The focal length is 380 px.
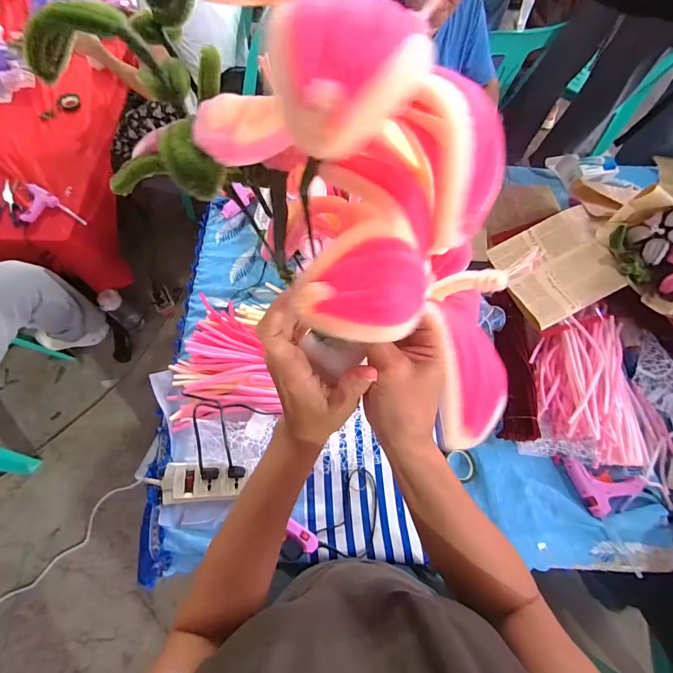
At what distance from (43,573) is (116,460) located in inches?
14.32

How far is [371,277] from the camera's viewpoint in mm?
130

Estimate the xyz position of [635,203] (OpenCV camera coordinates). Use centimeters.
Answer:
(62.2, -27.7, 78.0)

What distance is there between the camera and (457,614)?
0.264m

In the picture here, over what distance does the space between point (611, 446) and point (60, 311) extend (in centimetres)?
145.8

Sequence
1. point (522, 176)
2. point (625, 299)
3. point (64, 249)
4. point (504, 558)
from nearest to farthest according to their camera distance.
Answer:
point (504, 558)
point (625, 299)
point (522, 176)
point (64, 249)

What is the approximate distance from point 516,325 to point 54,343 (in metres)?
1.467

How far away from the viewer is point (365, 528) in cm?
63.1

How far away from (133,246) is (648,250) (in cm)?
168.3

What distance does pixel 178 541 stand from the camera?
596 millimetres

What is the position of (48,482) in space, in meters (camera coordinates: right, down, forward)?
(-0.979, 0.498, 1.275)

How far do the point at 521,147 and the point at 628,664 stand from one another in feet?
6.640

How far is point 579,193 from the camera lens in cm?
82.7

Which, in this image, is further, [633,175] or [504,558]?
[633,175]

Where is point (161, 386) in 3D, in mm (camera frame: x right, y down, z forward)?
(-313, 90, 672)

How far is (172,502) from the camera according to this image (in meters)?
0.596

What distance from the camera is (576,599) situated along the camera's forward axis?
1.246m

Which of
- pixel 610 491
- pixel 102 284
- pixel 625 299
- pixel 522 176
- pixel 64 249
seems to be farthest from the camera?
pixel 102 284

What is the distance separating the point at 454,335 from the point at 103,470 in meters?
1.494

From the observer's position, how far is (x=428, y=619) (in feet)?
0.824

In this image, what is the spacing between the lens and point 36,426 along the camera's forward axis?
1344 millimetres

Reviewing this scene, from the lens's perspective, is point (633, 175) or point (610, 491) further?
point (633, 175)

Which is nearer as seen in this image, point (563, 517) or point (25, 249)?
point (563, 517)
